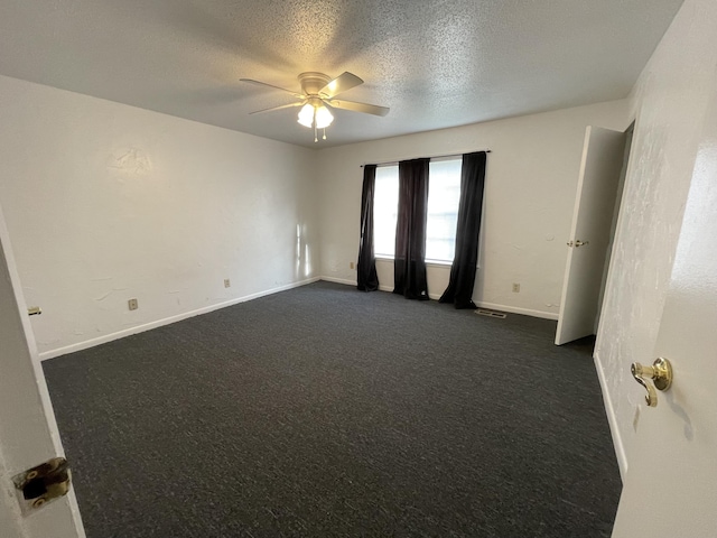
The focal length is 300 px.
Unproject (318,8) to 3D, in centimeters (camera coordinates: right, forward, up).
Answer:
(-20, 151, 130)

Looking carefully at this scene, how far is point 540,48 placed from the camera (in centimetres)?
188

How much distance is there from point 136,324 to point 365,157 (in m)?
3.57

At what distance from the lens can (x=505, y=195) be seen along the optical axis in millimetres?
3527

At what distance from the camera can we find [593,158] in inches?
96.6

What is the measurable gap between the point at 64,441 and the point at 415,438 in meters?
1.92

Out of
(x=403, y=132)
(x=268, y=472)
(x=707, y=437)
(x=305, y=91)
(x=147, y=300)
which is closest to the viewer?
(x=707, y=437)

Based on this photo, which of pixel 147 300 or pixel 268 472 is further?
pixel 147 300

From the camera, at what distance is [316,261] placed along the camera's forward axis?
5273 millimetres

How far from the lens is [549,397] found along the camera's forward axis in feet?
6.66

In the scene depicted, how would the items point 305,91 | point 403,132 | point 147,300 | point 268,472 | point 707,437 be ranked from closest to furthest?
point 707,437, point 268,472, point 305,91, point 147,300, point 403,132

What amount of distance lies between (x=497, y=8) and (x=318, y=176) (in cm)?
379

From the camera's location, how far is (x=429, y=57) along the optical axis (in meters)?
1.98

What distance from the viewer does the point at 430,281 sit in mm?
4227

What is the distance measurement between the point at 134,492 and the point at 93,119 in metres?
2.95

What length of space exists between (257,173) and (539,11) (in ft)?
11.2

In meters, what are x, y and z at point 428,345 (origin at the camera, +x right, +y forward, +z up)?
(0.65, 2.78, -0.71)

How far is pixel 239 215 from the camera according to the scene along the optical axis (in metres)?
3.93

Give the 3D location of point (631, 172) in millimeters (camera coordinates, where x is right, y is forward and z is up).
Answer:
(1904, 2105, 676)

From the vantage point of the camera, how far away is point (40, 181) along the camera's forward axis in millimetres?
2410

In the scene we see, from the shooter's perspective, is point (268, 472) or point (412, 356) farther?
point (412, 356)

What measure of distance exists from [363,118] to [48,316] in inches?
134

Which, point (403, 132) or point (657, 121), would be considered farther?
point (403, 132)
